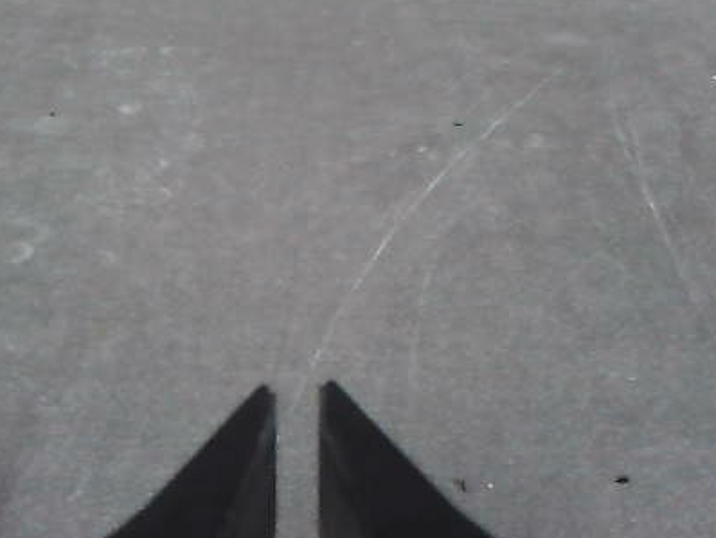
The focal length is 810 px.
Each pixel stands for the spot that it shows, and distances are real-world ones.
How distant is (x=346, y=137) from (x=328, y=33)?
0.151 metres

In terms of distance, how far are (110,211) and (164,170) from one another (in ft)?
0.144

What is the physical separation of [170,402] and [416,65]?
0.329m

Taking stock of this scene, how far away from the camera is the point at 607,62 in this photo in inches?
22.41

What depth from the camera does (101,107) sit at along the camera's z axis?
0.438 meters

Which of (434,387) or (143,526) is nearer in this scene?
(143,526)

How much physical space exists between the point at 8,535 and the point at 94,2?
438 mm

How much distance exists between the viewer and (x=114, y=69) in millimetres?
478

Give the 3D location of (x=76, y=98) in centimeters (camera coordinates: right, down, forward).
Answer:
(-15.9, -9.6, 44.3)

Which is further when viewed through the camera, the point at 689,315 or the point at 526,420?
the point at 689,315

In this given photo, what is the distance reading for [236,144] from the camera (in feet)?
1.383

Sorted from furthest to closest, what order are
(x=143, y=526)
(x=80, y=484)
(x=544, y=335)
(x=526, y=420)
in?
(x=544, y=335), (x=526, y=420), (x=80, y=484), (x=143, y=526)

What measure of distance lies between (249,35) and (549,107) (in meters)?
0.205

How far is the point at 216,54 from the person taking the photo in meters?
0.512

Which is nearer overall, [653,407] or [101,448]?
[101,448]

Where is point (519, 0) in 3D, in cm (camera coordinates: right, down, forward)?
(13.0, -21.7, 65.8)

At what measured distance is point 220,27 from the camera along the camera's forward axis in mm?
550

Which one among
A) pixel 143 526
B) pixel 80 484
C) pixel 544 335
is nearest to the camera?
pixel 143 526

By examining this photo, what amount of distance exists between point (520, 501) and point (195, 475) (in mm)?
191

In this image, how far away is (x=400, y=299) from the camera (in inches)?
13.22

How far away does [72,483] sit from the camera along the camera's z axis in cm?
24.6

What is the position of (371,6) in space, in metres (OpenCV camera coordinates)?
(0.011, -0.202, 0.615)

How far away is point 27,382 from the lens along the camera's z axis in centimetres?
27.5
